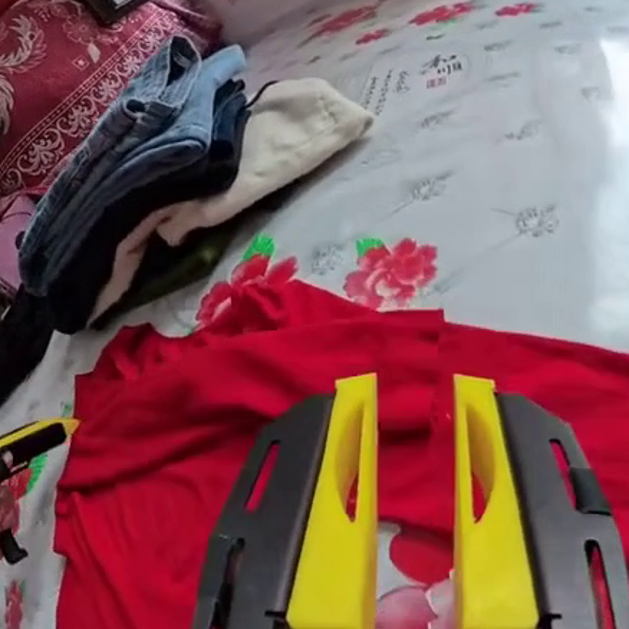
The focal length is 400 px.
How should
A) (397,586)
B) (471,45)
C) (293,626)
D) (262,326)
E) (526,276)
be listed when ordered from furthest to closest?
(471,45)
(262,326)
(526,276)
(397,586)
(293,626)

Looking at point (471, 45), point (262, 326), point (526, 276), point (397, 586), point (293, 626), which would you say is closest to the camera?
point (293, 626)

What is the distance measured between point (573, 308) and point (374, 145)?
34.1cm

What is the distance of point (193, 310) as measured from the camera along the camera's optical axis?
47.3cm

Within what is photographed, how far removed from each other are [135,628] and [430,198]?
45.8 centimetres

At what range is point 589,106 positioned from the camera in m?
0.347

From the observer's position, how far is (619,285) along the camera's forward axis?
0.734ft

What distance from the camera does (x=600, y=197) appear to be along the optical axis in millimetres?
273

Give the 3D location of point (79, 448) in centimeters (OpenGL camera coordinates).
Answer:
(-27.6, -13.9, -41.4)

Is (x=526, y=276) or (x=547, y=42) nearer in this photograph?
(x=526, y=276)

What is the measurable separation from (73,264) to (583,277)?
0.570m

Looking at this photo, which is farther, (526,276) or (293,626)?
(526,276)

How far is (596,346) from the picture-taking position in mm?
203

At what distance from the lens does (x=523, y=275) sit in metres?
0.269

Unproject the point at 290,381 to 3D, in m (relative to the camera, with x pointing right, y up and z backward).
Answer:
(-0.018, -0.049, -0.299)

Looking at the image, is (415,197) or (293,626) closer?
(293,626)

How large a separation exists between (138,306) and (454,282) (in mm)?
442

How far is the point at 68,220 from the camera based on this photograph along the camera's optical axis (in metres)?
0.460

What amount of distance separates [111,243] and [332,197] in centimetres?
28.2

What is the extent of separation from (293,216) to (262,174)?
0.065 meters

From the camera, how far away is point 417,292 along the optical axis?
311 mm

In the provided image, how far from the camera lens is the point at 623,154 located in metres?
0.287

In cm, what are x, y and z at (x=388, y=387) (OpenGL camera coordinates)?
(4.9, -4.8, -26.3)
